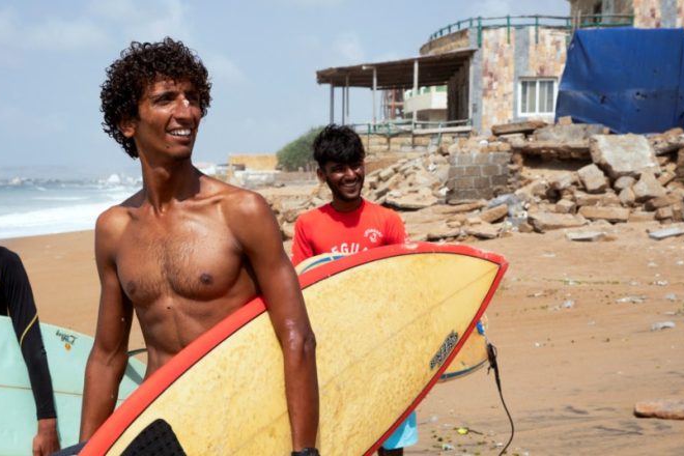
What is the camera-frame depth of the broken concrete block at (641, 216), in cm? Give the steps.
Edges: (627, 220), (656, 219)
Real size parallel to the image plane ≈ 41.0 cm
Apparent size = √((656 - 627)² + (220 - 219)²) = 29 px
Focal length ≈ 790 px
Depth = focal length · real size / apparent size = 790 · 41.0 / 29 = 1116.9 cm
